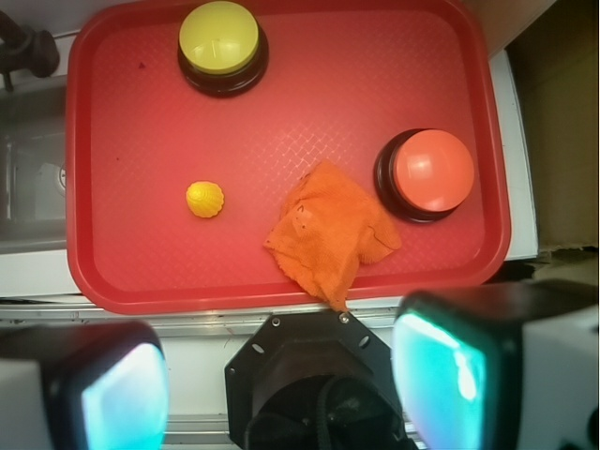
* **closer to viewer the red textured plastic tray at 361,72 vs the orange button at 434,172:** orange button
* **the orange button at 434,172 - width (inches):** 3
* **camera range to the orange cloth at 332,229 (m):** 0.26
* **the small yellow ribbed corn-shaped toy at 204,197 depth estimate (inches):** 10
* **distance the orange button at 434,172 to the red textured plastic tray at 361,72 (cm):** 13
